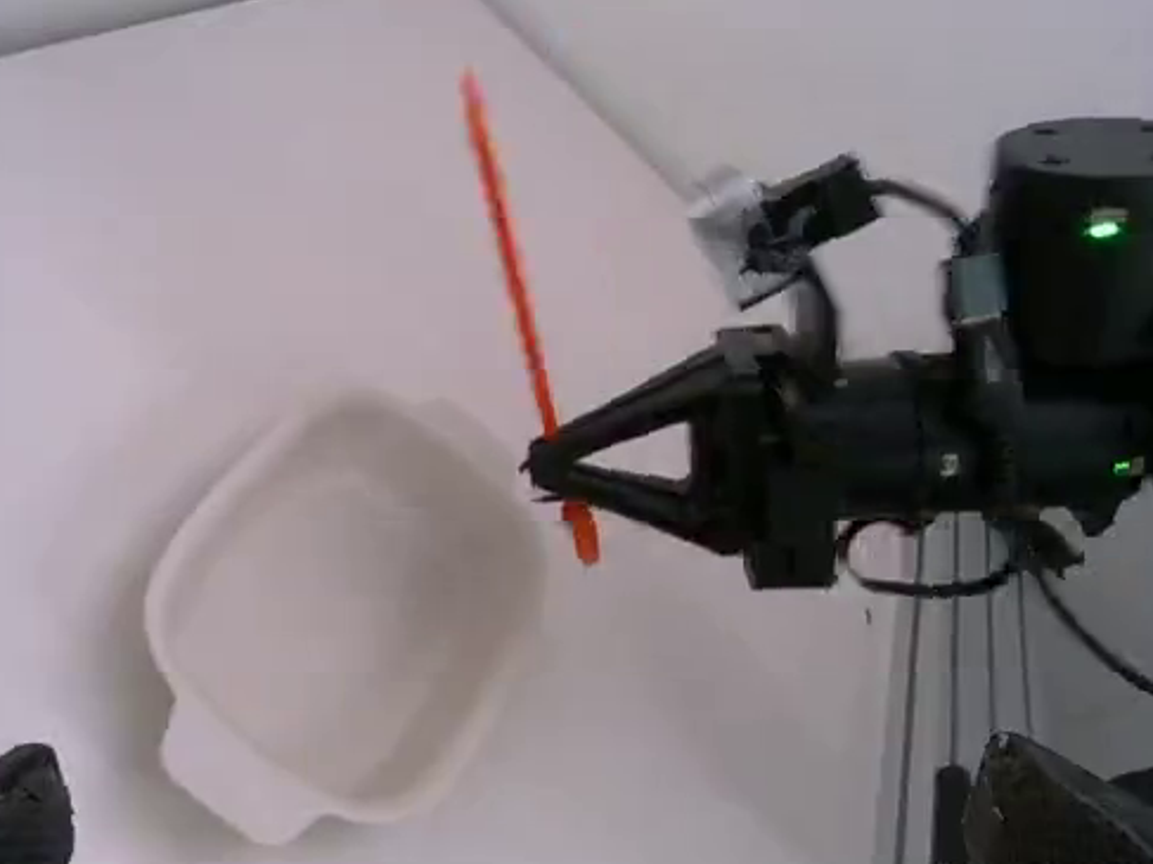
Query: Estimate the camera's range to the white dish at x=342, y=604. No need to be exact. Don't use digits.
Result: Four hundred twenty-two millimetres
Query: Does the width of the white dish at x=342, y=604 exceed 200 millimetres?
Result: No
